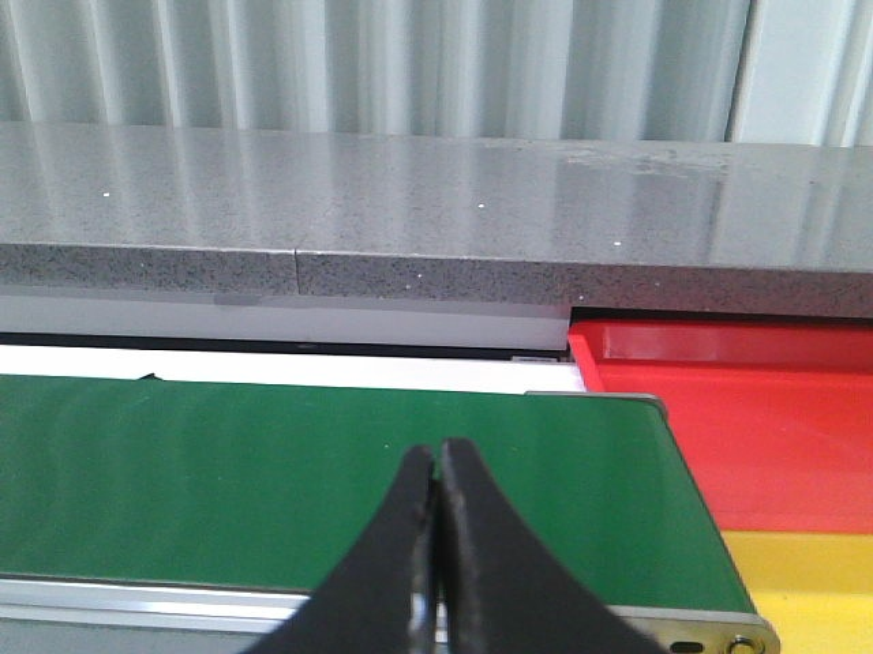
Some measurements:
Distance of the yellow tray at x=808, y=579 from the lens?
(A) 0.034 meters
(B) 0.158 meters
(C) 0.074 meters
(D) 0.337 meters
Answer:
D
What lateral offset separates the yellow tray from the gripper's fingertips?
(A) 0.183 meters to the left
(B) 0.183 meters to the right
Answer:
B
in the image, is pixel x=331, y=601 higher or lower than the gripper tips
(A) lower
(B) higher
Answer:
A
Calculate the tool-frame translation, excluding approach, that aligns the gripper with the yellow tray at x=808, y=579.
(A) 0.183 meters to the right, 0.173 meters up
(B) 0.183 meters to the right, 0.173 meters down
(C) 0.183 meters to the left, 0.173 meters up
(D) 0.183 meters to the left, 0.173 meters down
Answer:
B
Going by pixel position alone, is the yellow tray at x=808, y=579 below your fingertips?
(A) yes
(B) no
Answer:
A
